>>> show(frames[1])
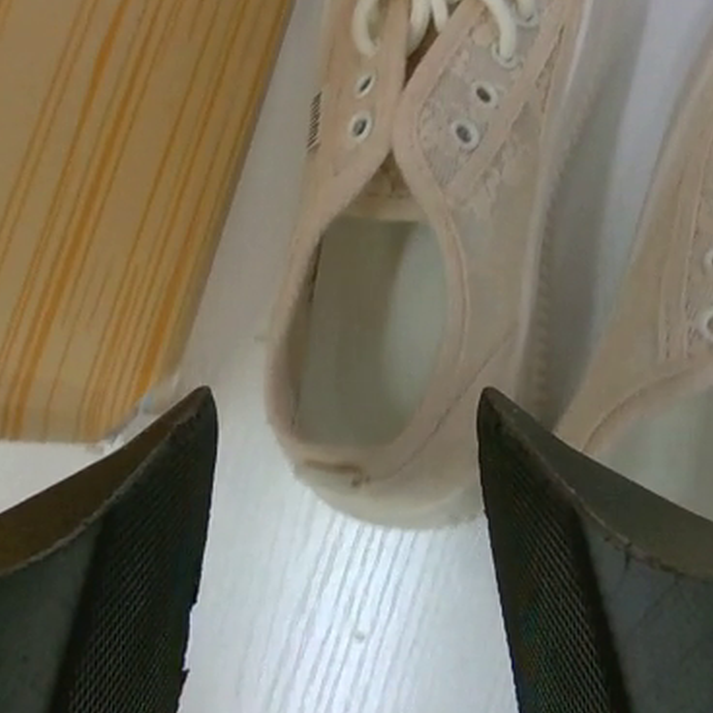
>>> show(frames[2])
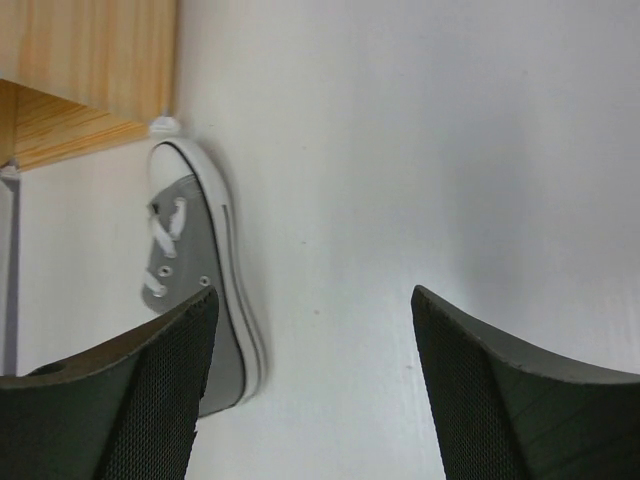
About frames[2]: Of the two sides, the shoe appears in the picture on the left.
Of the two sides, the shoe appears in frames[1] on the right.
